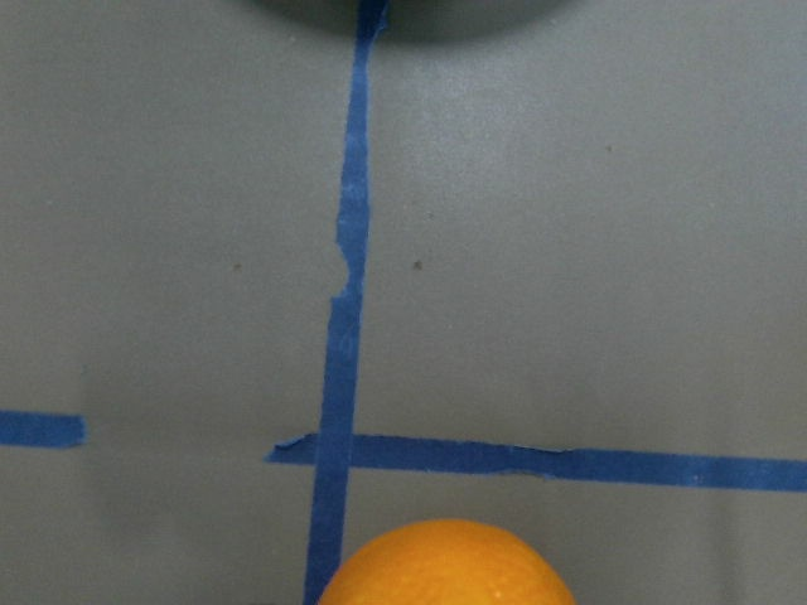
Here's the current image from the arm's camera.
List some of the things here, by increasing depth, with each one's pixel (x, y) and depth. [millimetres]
orange fruit: [436, 561]; 134 mm
blue tape: [17, 429]; 166 mm
blue tape: [332, 459]; 172 mm
blue tape: [387, 453]; 174 mm

